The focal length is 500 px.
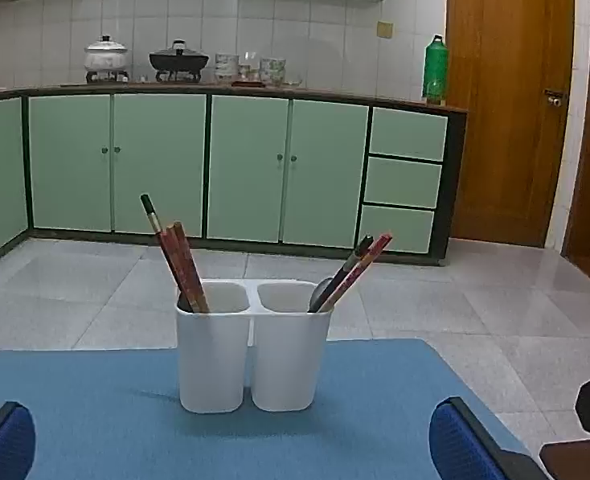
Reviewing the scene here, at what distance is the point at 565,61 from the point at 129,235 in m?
2.734

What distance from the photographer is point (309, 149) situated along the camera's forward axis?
7.211 ft

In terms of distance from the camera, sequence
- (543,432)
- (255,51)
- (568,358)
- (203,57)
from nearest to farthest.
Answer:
1. (543,432)
2. (568,358)
3. (203,57)
4. (255,51)

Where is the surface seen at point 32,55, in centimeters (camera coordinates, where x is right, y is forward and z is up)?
(-152.0, 248.1, 112.2)

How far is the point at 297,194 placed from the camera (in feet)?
7.447

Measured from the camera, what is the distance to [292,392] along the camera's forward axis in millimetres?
485

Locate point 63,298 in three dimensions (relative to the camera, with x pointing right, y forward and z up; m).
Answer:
(-0.874, 1.711, -0.220)

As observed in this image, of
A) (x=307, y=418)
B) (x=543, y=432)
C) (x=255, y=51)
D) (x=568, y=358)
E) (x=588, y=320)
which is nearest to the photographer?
(x=307, y=418)

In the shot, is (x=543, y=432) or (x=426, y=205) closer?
(x=543, y=432)

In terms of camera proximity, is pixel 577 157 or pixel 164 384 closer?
pixel 164 384

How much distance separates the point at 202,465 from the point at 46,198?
87.13 inches

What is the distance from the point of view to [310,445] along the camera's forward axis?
1.470ft

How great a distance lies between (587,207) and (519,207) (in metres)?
0.464

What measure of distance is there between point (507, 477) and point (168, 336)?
1562 mm

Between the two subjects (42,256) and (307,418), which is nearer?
(307,418)

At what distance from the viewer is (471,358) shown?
159.2cm

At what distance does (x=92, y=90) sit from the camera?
2.080 m

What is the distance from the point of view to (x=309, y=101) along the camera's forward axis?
6.977 feet

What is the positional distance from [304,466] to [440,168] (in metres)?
2.008

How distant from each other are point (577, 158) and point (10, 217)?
3.168 meters

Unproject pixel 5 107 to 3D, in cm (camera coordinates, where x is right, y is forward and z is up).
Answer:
(-130.1, 191.2, 62.7)

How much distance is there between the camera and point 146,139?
216.8 cm

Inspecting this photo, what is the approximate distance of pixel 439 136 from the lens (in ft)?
7.147
